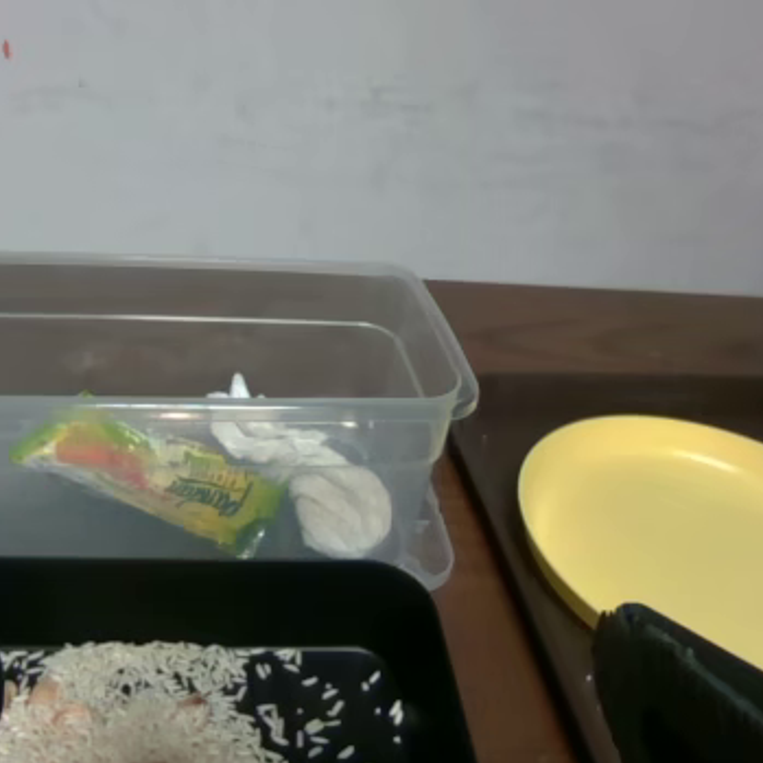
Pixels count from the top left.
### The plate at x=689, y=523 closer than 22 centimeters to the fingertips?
No.

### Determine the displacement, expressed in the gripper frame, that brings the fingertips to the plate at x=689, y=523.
20.1 centimeters to the right, then 14.4 centimeters down, then 22.3 centimeters forward.

